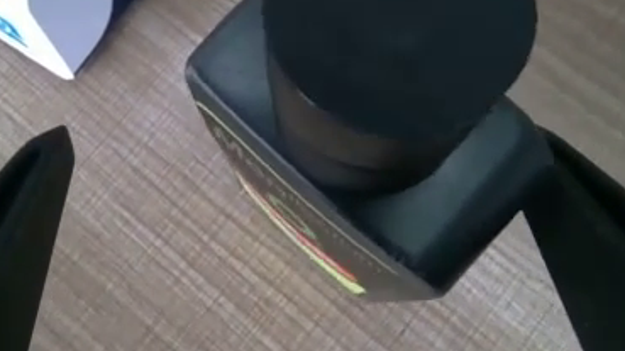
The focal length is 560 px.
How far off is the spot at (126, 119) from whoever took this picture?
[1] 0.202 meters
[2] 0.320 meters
[1] 0.202 meters
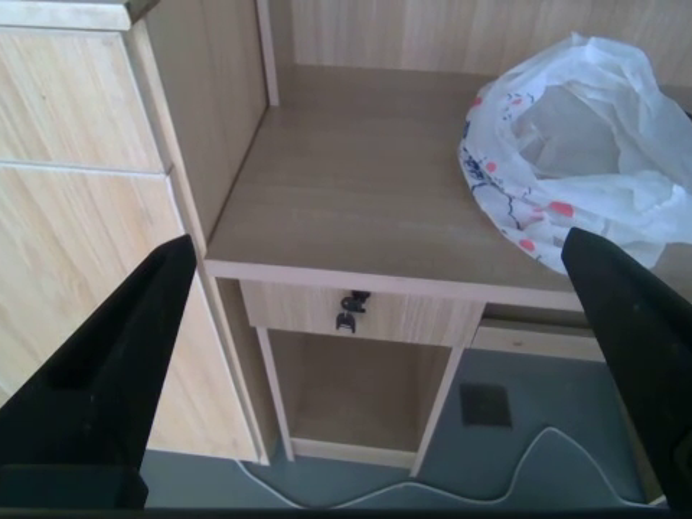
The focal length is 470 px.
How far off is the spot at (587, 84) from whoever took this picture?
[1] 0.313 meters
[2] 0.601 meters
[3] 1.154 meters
[2] 0.601 meters
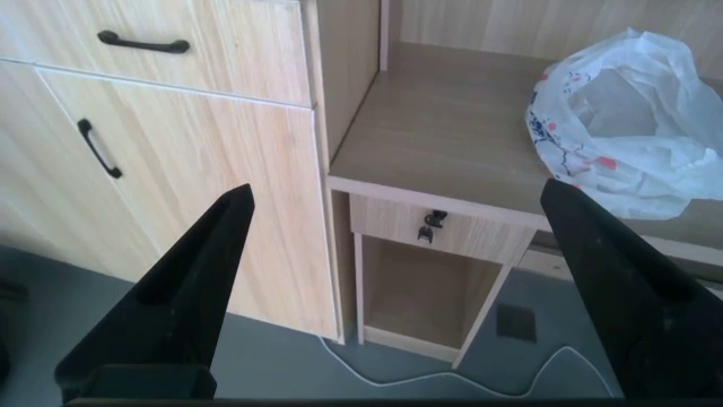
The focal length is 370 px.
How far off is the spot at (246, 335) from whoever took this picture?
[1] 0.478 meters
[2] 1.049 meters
[2] 1.049 meters
